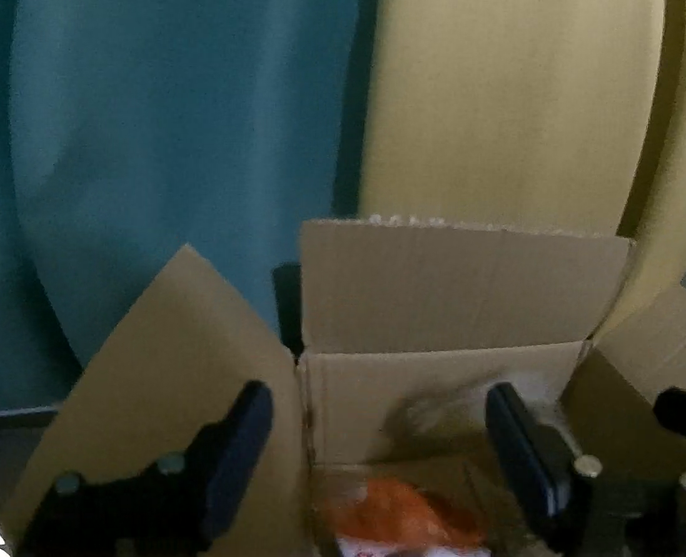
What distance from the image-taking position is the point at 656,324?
0.260 meters

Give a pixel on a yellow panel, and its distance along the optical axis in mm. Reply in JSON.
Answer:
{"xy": [509, 75], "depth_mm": 186}

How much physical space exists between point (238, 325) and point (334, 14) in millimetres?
203

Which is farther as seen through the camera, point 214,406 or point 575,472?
point 214,406

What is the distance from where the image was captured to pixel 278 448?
0.605 ft

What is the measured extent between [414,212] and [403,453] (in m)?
0.225

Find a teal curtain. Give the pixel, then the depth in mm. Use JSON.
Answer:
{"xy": [127, 107], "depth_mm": 148}

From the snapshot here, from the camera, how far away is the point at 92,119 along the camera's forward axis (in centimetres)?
13.4

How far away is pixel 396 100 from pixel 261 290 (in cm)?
15.2

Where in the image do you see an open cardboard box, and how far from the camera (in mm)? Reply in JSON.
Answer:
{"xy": [440, 376], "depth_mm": 298}

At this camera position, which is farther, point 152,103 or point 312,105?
point 312,105

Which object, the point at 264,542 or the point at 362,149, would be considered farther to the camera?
the point at 362,149

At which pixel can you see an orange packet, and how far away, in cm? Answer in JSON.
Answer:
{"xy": [409, 506], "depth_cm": 22.8}

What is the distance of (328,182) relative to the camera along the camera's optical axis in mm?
243

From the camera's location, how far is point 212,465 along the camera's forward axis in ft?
0.256

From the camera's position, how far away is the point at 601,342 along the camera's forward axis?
29.5 cm

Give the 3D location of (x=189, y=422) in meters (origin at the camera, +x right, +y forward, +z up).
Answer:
(-0.063, 0.139, -0.057)

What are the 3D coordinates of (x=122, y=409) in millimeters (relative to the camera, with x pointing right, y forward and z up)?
(-78, 112, -44)

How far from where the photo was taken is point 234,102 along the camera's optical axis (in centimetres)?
20.7

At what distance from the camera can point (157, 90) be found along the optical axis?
0.160m

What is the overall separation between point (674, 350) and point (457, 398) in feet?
0.663

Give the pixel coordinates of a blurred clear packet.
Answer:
(428, 413)
